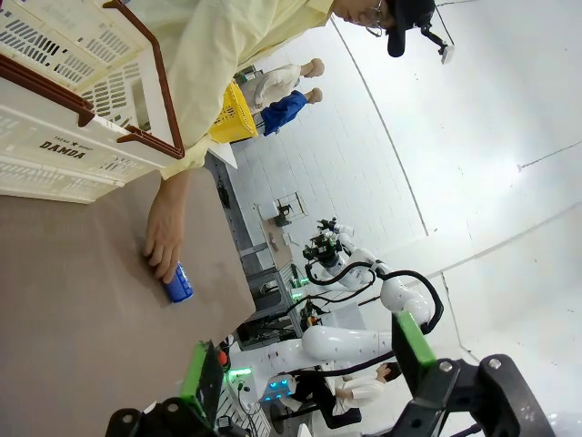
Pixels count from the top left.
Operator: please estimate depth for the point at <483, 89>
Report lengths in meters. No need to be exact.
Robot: roughly 2.8 m
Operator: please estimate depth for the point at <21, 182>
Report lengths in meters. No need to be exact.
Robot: roughly 0.3 m
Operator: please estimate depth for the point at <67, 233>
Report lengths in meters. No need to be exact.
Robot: roughly 0.5 m
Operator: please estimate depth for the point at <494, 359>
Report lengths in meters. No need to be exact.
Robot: roughly 0.1 m
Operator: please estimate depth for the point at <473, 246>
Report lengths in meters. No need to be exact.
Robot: roughly 3.0 m
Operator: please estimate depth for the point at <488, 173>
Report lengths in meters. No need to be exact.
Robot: roughly 2.9 m
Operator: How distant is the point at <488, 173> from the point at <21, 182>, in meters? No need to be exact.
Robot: roughly 3.6 m
